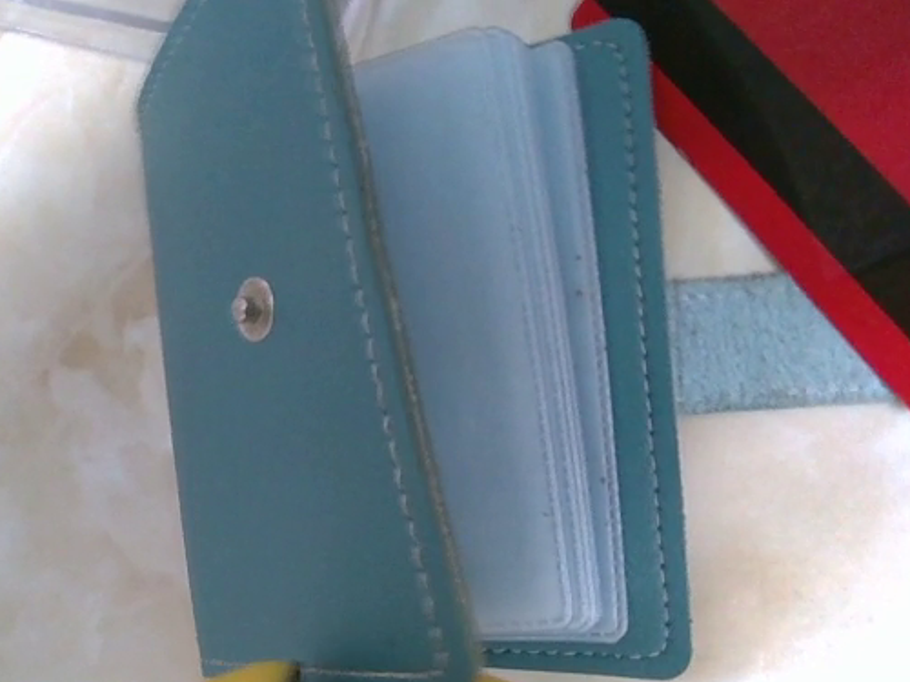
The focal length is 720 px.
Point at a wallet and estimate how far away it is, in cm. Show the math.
Position in the image: (415, 297)
Endpoints: (166, 363), (795, 300)
Span in pixels = √((795 − 166)² + (363 − 300)²) = 632 px
Actual span ≈ 10.1 cm
Depth = focal length × actual span / span in pixels = 720 × 10.1 / 632 = 11.5 cm
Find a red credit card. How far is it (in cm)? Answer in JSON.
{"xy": [808, 104], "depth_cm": 10.8}
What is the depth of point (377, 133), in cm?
10.9
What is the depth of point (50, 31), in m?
0.15
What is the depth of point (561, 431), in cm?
10.3
